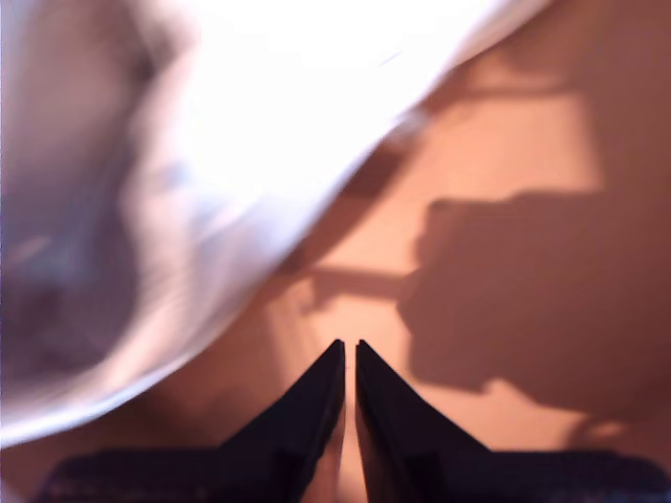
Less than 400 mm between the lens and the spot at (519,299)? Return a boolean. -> True
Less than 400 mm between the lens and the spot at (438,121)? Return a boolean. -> True
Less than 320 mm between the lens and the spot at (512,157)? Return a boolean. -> True
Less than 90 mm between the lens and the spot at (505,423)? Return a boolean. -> False
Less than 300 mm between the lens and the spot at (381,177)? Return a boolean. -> True
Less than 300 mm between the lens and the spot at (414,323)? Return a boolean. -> True
